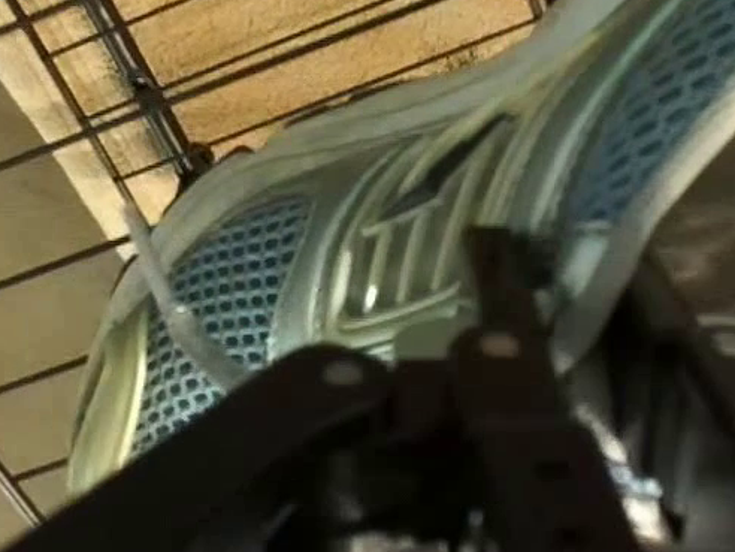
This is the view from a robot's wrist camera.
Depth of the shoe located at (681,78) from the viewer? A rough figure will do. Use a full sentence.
In camera coordinates, the shoe located at (681,78) has a depth of 6 inches.

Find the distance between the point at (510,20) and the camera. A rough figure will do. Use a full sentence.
From where the picture was taken, the point at (510,20) is about 22 inches away.

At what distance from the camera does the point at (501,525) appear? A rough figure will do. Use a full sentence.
Seen from the camera, the point at (501,525) lies at a depth of 4 inches.

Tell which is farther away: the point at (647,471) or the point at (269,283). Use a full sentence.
Comparing the point at (647,471) with the point at (269,283), the object at greater depth is the point at (269,283).

